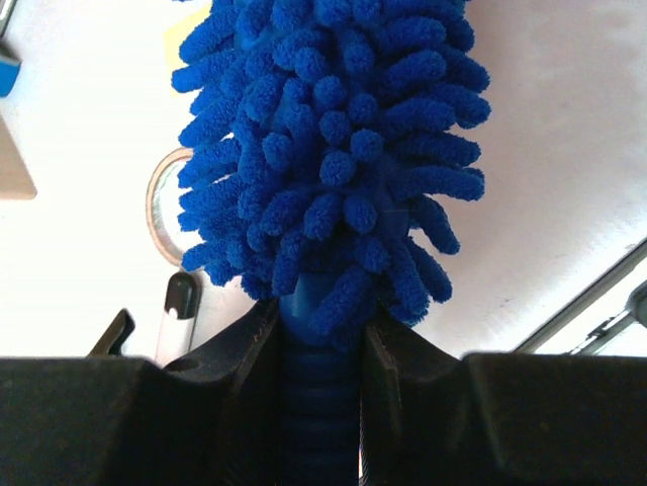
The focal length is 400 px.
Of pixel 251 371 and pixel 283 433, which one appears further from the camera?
pixel 283 433

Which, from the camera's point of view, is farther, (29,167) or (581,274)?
(29,167)

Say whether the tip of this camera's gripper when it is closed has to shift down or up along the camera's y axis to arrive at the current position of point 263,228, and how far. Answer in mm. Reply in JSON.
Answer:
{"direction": "up", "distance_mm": 21}

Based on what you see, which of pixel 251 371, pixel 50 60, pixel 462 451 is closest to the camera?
pixel 462 451

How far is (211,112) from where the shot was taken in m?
0.111

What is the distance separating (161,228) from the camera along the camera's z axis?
318 mm

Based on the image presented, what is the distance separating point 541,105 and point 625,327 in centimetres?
11.5

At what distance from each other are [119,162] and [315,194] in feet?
0.993

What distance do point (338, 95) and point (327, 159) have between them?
15 mm

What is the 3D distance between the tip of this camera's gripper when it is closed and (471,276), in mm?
107

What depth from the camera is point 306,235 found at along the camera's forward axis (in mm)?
98

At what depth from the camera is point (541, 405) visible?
1.24 inches

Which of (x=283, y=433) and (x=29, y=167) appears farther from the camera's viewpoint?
(x=29, y=167)

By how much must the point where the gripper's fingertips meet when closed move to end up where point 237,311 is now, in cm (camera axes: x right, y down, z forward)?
(-6.2, 3.3, 14.2)

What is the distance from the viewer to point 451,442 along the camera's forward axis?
46 millimetres

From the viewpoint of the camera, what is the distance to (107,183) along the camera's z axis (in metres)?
0.351

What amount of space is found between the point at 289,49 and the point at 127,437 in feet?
0.293

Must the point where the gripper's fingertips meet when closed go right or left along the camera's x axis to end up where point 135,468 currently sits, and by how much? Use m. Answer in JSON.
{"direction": "left", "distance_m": 0.016}

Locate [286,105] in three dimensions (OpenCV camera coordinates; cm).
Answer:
(-0.9, -3.4, 9.9)

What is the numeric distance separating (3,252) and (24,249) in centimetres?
4.5

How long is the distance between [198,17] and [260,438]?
0.302m

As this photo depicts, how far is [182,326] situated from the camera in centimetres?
29.9

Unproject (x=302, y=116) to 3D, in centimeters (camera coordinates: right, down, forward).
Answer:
(-0.5, -3.0, 9.6)

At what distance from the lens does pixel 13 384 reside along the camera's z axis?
33 mm

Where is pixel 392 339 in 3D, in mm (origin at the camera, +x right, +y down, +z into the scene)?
(16, 22, 92)

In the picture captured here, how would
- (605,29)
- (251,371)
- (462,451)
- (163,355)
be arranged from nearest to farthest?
(462,451)
(251,371)
(605,29)
(163,355)

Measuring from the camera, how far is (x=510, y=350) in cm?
21.0
